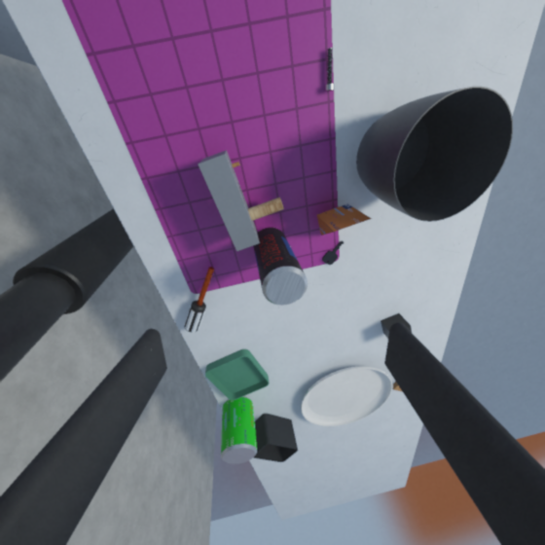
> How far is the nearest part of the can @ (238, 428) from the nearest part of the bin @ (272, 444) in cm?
about 4.5 centimetres
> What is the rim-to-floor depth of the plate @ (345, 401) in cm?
about 1.5 centimetres
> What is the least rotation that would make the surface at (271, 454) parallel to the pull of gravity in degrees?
about 0 deg
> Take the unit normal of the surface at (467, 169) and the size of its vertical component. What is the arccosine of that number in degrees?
about 87 deg
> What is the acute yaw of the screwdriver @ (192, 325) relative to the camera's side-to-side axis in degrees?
about 67 deg
